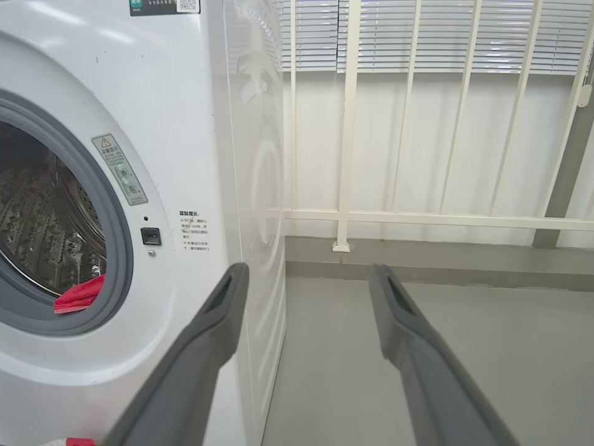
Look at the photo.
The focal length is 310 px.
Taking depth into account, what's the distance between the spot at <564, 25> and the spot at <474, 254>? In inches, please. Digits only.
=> 34.3
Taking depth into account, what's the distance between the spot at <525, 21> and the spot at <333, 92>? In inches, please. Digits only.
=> 27.3
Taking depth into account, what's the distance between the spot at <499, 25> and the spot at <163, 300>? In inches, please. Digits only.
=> 52.2
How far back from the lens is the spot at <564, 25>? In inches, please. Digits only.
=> 38.0
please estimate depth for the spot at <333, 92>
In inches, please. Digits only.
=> 44.4
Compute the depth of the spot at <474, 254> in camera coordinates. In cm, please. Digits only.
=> 126.0
